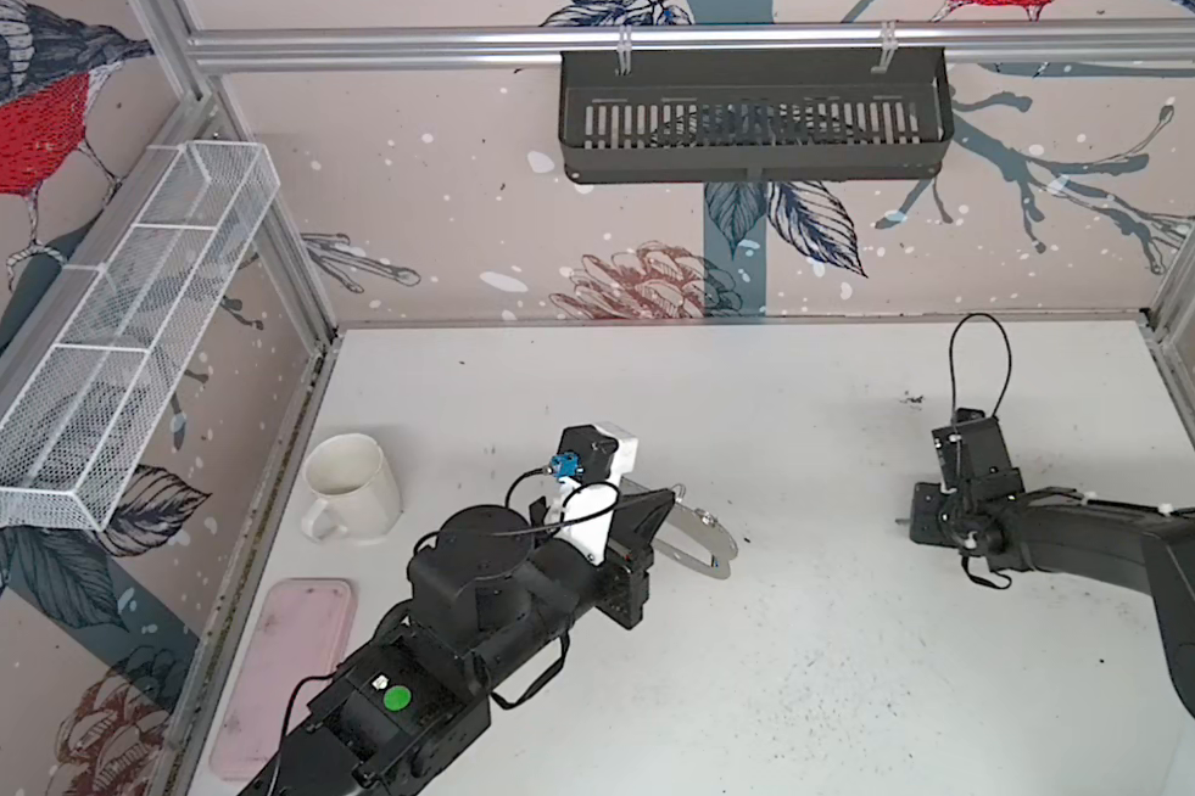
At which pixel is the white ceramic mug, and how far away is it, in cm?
(352, 486), 95.8 cm
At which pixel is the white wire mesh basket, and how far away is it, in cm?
(134, 314), 82.9 cm
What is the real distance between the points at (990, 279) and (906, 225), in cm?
15.9
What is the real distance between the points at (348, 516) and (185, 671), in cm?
24.6
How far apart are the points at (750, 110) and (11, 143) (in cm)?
73.9
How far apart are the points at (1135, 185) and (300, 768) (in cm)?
110.4
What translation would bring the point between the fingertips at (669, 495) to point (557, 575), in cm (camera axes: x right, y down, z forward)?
-7.3, 4.3, -10.0
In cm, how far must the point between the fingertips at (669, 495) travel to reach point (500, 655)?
19.4
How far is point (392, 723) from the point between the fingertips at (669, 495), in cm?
26.9
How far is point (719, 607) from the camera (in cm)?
96.4
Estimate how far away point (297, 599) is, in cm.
95.0
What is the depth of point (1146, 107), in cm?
104.3
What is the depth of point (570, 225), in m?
1.18
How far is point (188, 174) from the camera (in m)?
0.94
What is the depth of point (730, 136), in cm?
109.2
